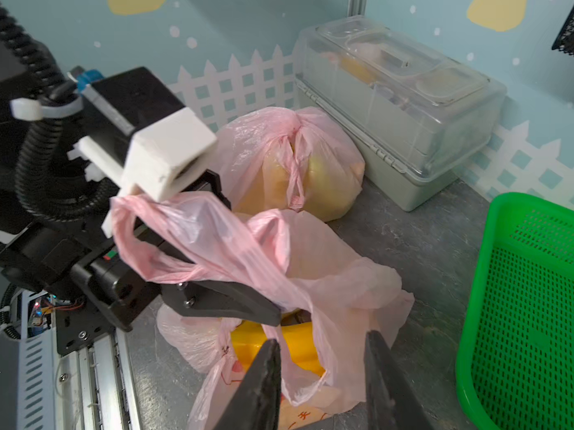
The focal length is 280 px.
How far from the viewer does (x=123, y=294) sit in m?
0.172

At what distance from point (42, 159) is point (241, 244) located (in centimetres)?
10.8

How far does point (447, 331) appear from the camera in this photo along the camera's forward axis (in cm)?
42.0

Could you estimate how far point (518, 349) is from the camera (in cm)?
39.1

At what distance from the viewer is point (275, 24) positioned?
26.44 inches

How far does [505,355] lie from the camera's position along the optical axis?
1.278ft

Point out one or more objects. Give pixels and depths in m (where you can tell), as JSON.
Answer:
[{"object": "bag", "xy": [327, 273]}, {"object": "yellow banana", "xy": [303, 344]}, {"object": "green basket", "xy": [485, 350], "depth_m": 0.395}]

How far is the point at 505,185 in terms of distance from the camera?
0.559 metres

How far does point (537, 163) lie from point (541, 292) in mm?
234

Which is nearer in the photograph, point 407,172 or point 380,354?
point 380,354

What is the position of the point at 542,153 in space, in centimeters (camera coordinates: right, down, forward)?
(49.4, -11.0, 47.5)

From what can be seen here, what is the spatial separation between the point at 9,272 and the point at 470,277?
0.673m

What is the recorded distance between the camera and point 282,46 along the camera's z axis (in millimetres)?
717

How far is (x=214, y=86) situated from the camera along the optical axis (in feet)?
2.305

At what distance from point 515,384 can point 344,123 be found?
0.498 metres

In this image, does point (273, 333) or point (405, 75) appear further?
point (405, 75)

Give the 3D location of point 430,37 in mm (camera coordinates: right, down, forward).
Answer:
(331, -381, 587)
